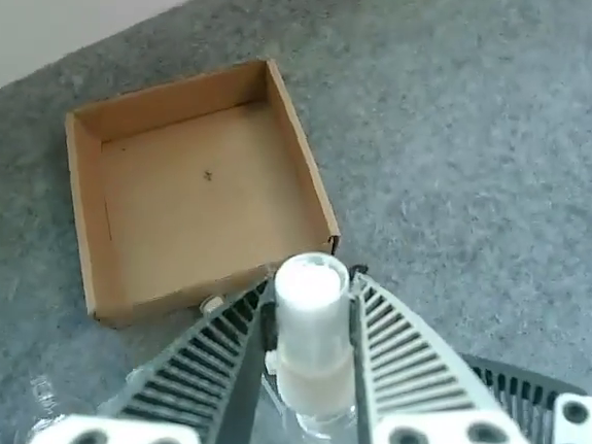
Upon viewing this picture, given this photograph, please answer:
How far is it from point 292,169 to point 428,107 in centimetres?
12.0

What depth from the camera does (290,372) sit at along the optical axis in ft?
0.42

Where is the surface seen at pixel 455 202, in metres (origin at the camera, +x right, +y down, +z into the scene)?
(0.114, -0.014, 0.331)

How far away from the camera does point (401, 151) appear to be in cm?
35.0

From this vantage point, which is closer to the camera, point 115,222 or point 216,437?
point 216,437

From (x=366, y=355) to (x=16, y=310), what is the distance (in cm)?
29.2

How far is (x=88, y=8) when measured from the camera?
1.263ft

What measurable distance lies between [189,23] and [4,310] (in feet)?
0.90

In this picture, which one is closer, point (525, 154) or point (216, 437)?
point (216, 437)

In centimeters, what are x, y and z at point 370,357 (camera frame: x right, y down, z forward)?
(1.5, 2.8, 9.5)

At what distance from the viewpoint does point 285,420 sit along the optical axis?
275 mm

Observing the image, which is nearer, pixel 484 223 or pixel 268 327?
pixel 268 327

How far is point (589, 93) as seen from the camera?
0.37 m

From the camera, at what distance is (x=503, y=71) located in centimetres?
37.9

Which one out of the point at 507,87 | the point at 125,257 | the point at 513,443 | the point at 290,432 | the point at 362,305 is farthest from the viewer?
the point at 507,87

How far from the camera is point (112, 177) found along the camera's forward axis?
345mm

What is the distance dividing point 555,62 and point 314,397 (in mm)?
372

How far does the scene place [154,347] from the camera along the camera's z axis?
29.5 cm

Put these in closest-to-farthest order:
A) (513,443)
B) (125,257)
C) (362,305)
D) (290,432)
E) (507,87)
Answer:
(513,443) < (362,305) < (290,432) < (125,257) < (507,87)

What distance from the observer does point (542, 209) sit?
0.33 meters

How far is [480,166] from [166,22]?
11.55 inches

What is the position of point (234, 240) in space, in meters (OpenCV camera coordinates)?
(-0.043, 0.013, 0.322)

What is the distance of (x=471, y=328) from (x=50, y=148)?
33.0 centimetres
